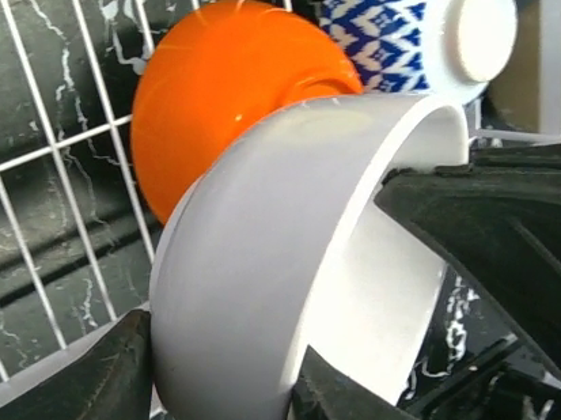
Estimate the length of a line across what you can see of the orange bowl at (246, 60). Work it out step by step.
True size ≈ 9.1 cm
Edges: (132, 147), (314, 26)
Apparent size = √((314 - 132)² + (147 - 26)²) = 219 px
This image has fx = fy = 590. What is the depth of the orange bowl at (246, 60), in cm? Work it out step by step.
Depth = focal length · true size / apparent size = 590 · 9.1 / 219 = 24.5 cm
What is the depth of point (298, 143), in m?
0.12
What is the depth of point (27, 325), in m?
0.29
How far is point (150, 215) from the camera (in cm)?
31.5
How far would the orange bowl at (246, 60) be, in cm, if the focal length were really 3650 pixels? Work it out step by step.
Depth = focal length · true size / apparent size = 3650 · 9.1 / 219 = 151.7 cm
